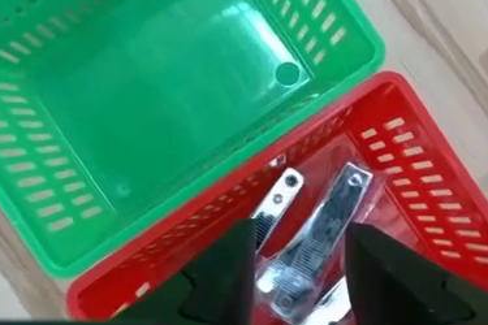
### How far left/right must the TCP travel to sit in line with the green basket @ <117, 64>? A rough figure will do. Write numbers in words.
left by three inches

### From fingertips to the red basket @ <374, 128>, what's the distance? A rough figure will do. Write numbers in words.
four inches

### Tell me how much farther the gripper must advance to line up with the green basket @ <117, 64>. A rough figure will do. Write numbers in words.
five inches

